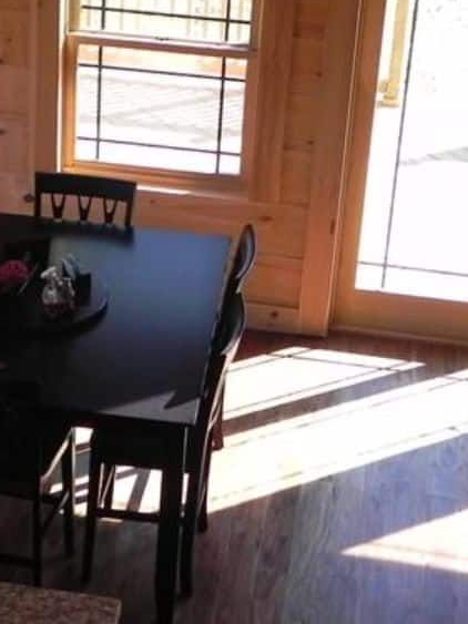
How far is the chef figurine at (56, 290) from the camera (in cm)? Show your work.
Edge pixels: (58, 264), (58, 316)
Physical size ≈ 17.8 cm
Size in pixels = 316 - 264 = 52 px
Focal length ≈ 1460 px
Depth = focal length · physical size / size in pixels = 1460 · 17.8 / 52 = 499.8 cm
